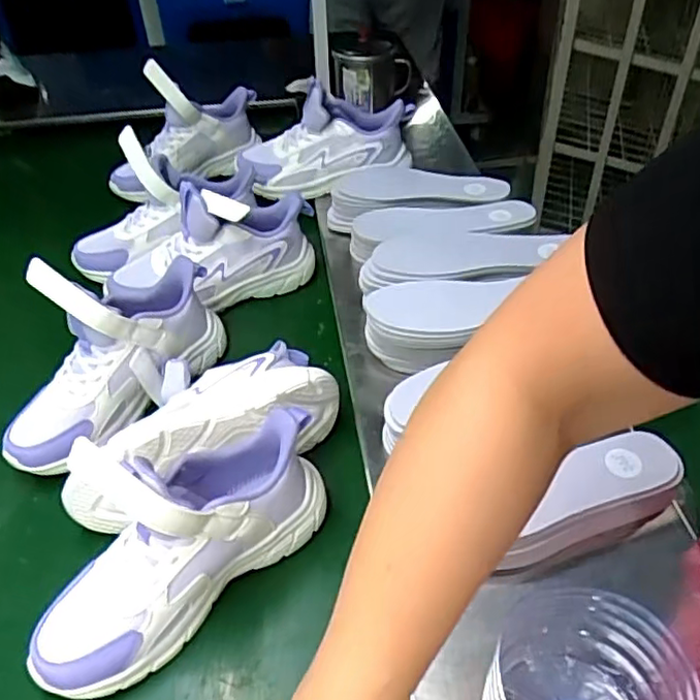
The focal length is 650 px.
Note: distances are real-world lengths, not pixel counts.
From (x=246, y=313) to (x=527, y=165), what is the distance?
197.4 cm

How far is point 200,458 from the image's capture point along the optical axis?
1.581 ft

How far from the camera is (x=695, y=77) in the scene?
1332mm

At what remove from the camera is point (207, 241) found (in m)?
0.695

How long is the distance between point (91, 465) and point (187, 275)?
0.274 m

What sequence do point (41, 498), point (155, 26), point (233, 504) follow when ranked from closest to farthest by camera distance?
1. point (233, 504)
2. point (41, 498)
3. point (155, 26)

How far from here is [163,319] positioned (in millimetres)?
610

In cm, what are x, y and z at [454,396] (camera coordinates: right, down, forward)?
(4.4, 2.0, 27.4)

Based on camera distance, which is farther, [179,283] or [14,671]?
[179,283]

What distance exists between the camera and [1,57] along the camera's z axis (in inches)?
44.24

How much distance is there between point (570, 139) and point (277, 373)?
130.6cm

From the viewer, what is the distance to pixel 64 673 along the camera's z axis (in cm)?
42.2

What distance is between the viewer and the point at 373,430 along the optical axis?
0.574 m

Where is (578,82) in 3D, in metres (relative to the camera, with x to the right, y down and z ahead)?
(0.540, -0.633, 1.532)

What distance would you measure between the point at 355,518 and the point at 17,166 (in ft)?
3.530

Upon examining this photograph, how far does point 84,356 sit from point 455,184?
0.469 m

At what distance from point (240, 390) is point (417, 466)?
0.294 meters

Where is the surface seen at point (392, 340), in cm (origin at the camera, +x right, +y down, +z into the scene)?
(3.9, -0.9, 59.3)

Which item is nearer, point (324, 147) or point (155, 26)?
point (324, 147)

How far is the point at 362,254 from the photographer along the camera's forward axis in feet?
2.399

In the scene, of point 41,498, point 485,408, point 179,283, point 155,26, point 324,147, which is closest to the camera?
point 485,408

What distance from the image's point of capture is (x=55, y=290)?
541 mm
